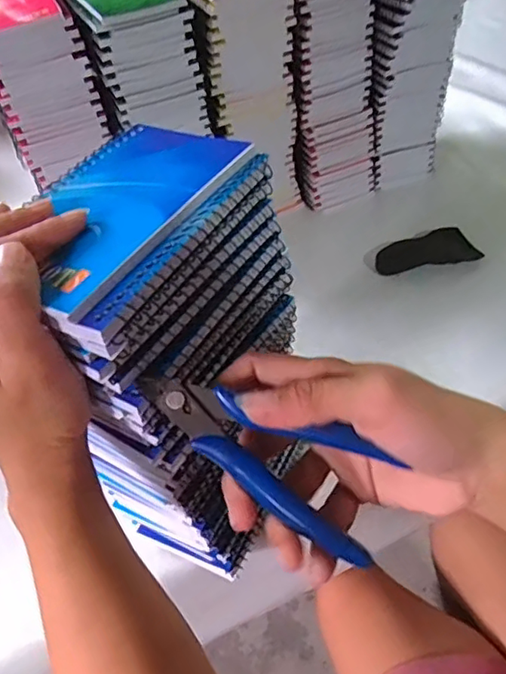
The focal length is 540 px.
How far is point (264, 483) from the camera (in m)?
0.228
